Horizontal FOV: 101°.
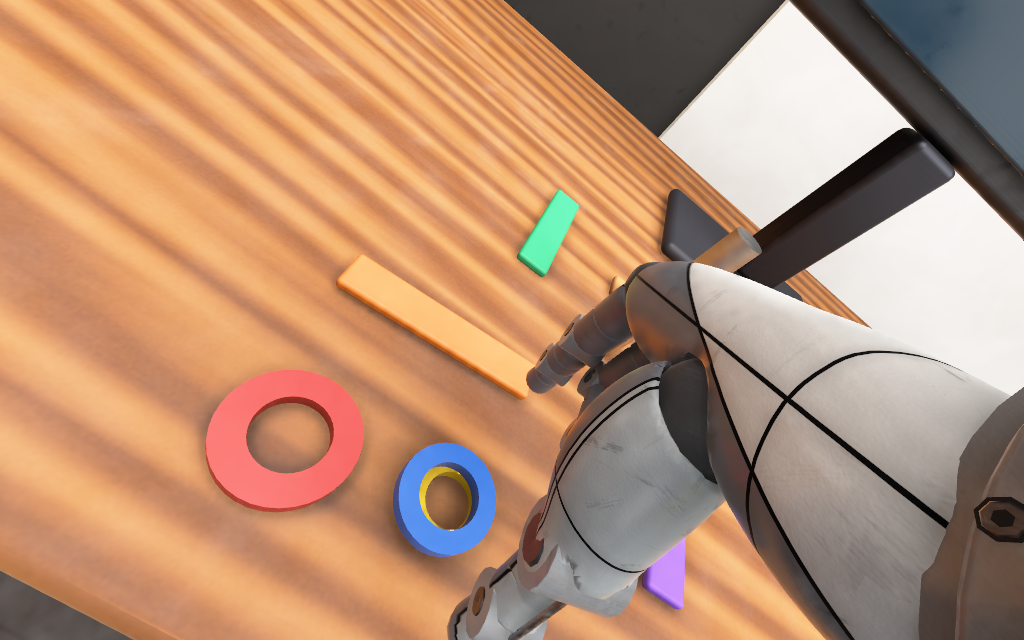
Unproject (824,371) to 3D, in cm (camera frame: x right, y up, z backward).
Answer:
(4.5, -0.7, -6.1)

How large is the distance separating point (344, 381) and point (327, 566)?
0.087 metres

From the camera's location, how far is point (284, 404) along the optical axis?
0.678 feet

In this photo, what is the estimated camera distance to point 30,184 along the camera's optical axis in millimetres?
199

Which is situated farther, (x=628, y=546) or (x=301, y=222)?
(x=301, y=222)

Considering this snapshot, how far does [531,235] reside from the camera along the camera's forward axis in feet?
1.260

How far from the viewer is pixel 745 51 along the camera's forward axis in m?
1.507

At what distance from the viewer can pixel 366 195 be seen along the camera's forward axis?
31.1 cm

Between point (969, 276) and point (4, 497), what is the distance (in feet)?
8.413

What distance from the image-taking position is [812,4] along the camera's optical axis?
39.8cm

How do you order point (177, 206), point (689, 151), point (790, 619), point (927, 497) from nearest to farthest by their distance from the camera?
1. point (927, 497)
2. point (177, 206)
3. point (790, 619)
4. point (689, 151)

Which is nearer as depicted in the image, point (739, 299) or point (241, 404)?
point (739, 299)

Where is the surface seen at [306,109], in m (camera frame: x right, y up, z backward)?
(-0.157, 0.161, -0.326)

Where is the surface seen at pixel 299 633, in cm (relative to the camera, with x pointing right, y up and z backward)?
(-8.3, -12.2, -16.6)

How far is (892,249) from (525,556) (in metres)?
2.287

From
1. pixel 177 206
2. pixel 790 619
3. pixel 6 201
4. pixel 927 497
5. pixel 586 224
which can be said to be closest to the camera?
pixel 927 497

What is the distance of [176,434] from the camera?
0.178m

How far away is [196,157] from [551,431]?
0.276 metres

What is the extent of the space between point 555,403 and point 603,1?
185.1cm

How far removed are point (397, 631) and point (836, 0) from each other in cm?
58.8

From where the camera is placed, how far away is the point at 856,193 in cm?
47.0

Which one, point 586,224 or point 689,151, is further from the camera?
point 689,151

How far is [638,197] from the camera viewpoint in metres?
0.586
